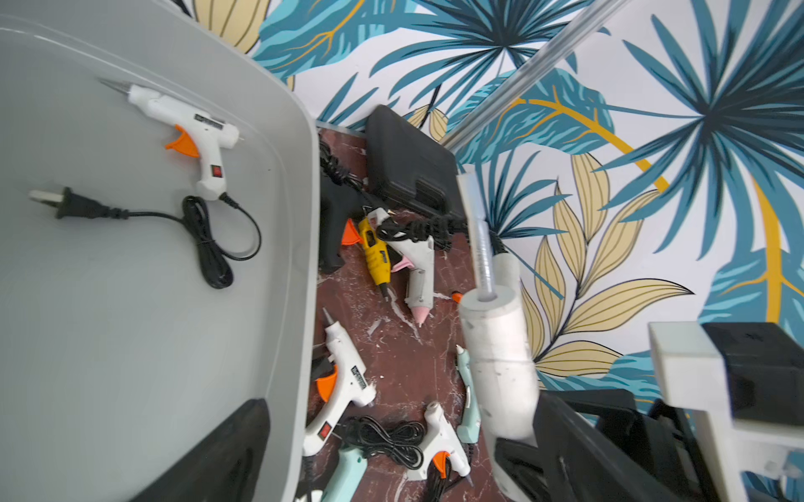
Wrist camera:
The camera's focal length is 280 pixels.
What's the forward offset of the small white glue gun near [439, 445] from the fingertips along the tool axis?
Roughly 17.1 cm.
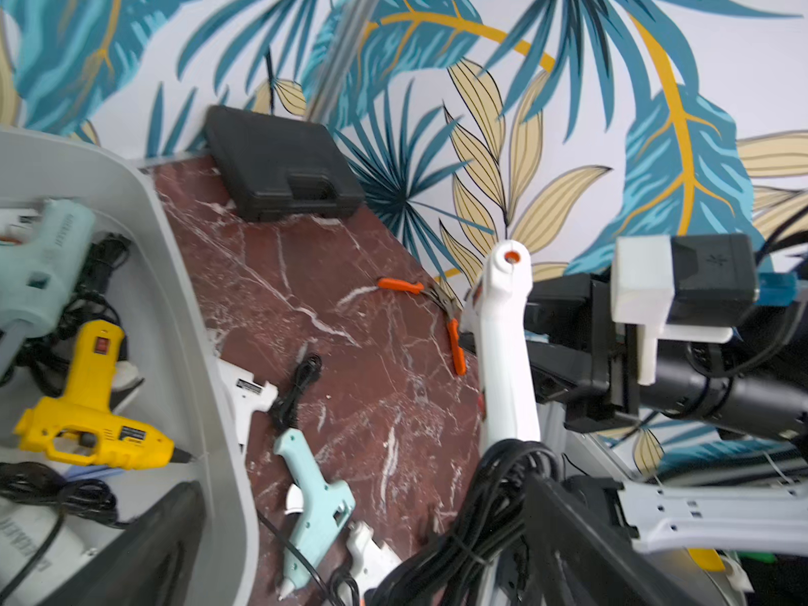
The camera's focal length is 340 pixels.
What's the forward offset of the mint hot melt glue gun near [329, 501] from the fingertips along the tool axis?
Roughly 17.5 cm.
